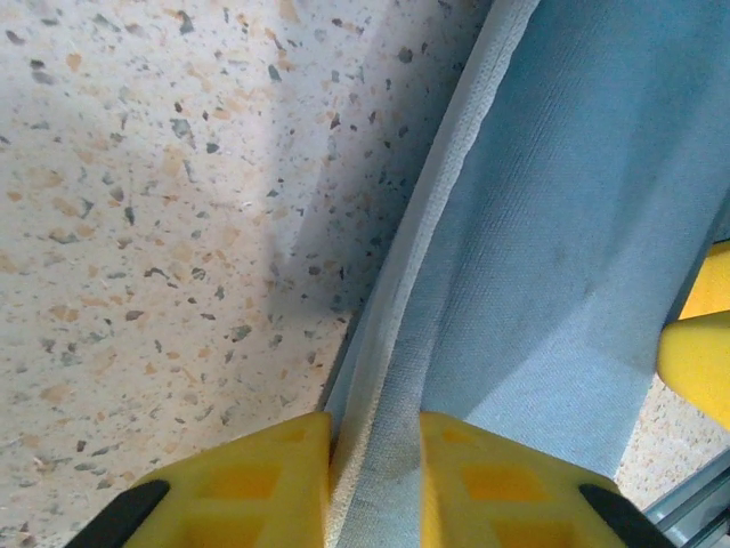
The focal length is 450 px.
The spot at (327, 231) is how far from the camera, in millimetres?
98 millimetres
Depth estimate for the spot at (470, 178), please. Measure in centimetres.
11.2 centimetres
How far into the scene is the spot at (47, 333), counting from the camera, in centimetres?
7.7 centimetres
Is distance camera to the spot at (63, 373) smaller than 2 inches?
Nope
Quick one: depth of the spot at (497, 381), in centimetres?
13.0 centimetres
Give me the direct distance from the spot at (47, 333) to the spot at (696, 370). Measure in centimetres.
13.9 centimetres
